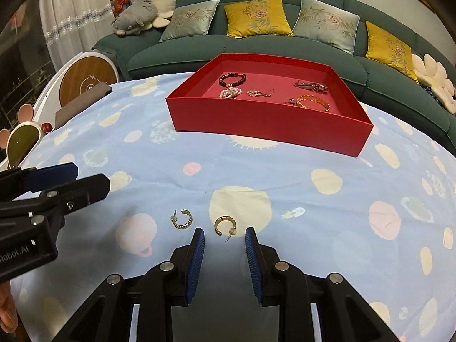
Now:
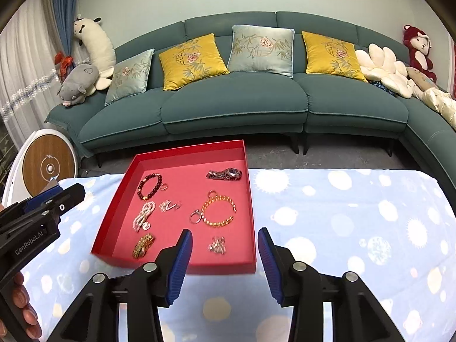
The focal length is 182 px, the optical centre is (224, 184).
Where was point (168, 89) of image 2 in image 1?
[232, 35]
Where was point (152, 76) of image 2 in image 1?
[215, 23]
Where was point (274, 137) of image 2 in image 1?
hidden
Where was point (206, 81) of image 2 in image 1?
[271, 37]
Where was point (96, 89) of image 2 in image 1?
[153, 25]
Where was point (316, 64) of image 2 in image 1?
[376, 51]
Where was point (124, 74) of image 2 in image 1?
[185, 16]
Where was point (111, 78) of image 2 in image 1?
[169, 19]
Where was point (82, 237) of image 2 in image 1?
[138, 112]
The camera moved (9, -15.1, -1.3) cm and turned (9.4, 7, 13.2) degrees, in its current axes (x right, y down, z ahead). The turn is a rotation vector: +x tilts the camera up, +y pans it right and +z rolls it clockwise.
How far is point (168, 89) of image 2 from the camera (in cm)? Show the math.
Match in image 1: (232, 35)
Lens distortion: too large to triangulate
Estimated depth ~ 99.0 cm
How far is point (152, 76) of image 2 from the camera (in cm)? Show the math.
Match in image 1: (215, 23)
Lens distortion: too large to triangulate
Estimated depth ~ 109.9 cm
